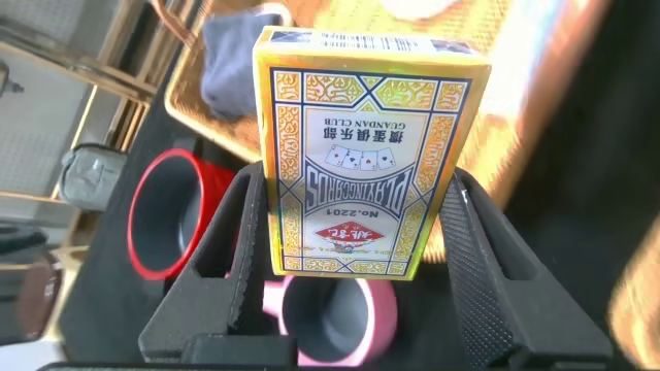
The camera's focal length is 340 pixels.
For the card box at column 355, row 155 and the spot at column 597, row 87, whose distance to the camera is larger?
The spot at column 597, row 87
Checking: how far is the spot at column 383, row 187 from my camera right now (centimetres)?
12.4 cm
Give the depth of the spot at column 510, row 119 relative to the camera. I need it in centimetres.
20.3 cm
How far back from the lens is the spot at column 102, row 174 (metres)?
1.367 m
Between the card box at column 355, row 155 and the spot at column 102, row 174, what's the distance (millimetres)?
1564 mm
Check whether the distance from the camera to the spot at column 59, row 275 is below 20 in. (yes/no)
No
